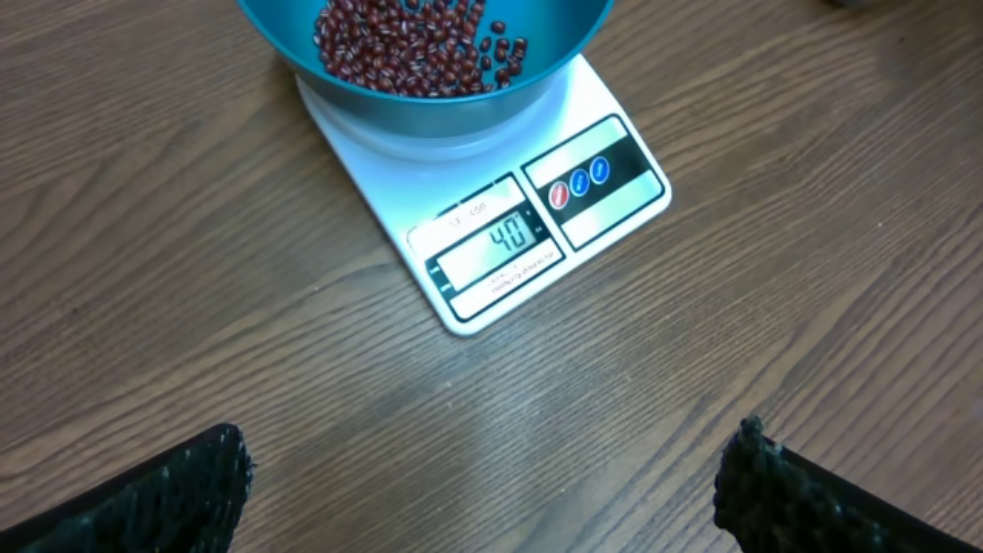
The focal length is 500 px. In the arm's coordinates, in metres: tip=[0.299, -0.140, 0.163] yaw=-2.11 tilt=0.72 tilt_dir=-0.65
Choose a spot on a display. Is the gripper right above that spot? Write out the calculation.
Display: at (503, 238)
Spot straight below the gripper: (460, 425)
Offset right in the picture ≈ 0.020 m
Offset up in the picture ≈ 0.096 m
Picture right, in the arm's axes = (cos(yaw), sin(yaw)) = (cos(-2.11), sin(-2.11)) = (-0.513, -0.858)
Picture up, in the arm's axes = (-sin(yaw), cos(yaw)) = (0.858, -0.513)
Move = offset right * picture right + offset up * picture up = 0.020 * (-0.513, -0.858) + 0.096 * (0.858, -0.513) = (0.072, -0.066) m
New position = tip + move = (0.299, -0.140) + (0.072, -0.066) = (0.371, -0.206) m
Length of the move = sqrt(0.072^2 + (-0.066)^2) = 0.098 m
Lined up (within 0.02 m)? 0.098 >= 0.02, so no
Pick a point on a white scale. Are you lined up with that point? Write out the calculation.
White scale: at (503, 201)
Spot straight below the gripper: (460, 425)
Offset right in the picture ≈ 0.020 m
Offset up in the picture ≈ 0.115 m
Picture right, in the arm's axes = (cos(yaw), sin(yaw)) = (cos(-2.11), sin(-2.11)) = (-0.513, -0.858)
Picture up, in the arm's axes = (-sin(yaw), cos(yaw)) = (0.858, -0.513)
Move = offset right * picture right + offset up * picture up = 0.020 * (-0.513, -0.858) + 0.115 * (0.858, -0.513) = (0.088, -0.076) m
New position = tip + move = (0.299, -0.140) + (0.088, -0.076) = (0.387, -0.216) m
Length of the move = sqrt(0.088^2 + (-0.076)^2) = 0.116 m
Lined up (within 0.02 m)? 0.116 >= 0.02, so no
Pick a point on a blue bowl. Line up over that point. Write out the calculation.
Blue bowl: at (558, 23)
Spot straight below the gripper: (460, 425)
Offset right in the picture ≈ 0.044 m
Offset up in the picture ≈ 0.201 m
Picture right, in the arm's axes = (cos(yaw), sin(yaw)) = (cos(-2.11), sin(-2.11)) = (-0.513, -0.858)
Picture up, in the arm's axes = (-sin(yaw), cos(yaw)) = (0.858, -0.513)
Move = offset right * picture right + offset up * picture up = 0.044 * (-0.513, -0.858) + 0.201 * (0.858, -0.513) = (0.150, -0.141) m
New position = tip + move = (0.299, -0.140) + (0.150, -0.141) = (0.449, -0.281) m
Length of the move = sqrt(0.150^2 + (-0.141)^2) = 0.206 m
Already lined up (within 0.02 m)? 0.206 >= 0.02, so no
